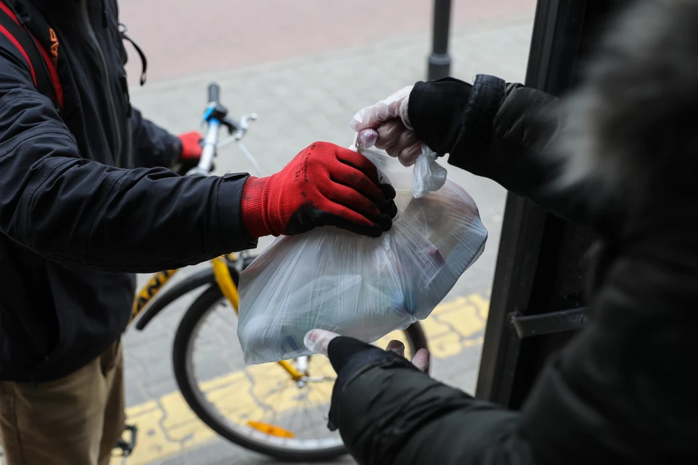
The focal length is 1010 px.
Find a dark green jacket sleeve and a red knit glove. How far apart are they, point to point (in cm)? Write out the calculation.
Dark green jacket sleeve: pixel (498, 138), depth ≈ 129.1 cm
Red knit glove: pixel (320, 195), depth ≈ 119.1 cm
Difference across the image ≈ 23.8 cm
Depth difference = 129.1 - 119.1 = 10.0 cm
Total distance = sqrt(difference across the image^2 + depth difference^2) = sqrt(23.8^2 + 10.0^2) = 25.8 cm
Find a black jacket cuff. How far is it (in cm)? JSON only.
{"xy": [456, 112], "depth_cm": 129.6}
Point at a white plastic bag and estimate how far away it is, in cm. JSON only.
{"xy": [362, 268], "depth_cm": 126.7}
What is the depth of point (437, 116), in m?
1.291
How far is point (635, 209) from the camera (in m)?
0.874
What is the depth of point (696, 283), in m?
0.842
